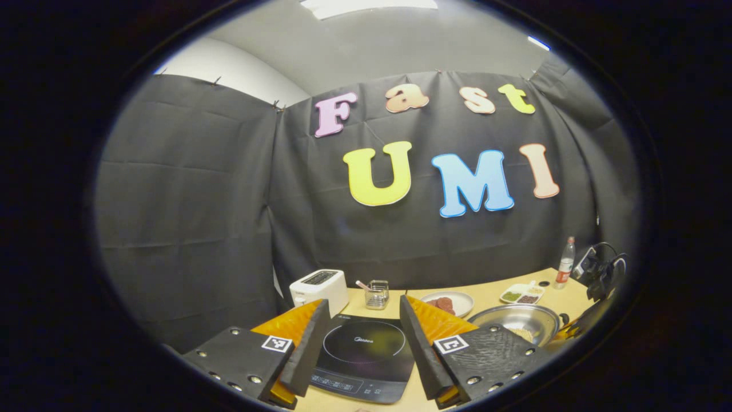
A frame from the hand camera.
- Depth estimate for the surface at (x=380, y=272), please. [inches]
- 33.3 inches.
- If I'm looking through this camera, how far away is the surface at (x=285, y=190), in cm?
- 101.4 centimeters.
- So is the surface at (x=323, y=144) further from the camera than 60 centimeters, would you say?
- Yes.
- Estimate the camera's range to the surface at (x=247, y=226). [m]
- 0.846 meters.
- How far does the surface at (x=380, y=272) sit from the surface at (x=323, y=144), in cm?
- 85.7 centimeters.
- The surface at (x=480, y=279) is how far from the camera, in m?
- 0.690 meters.
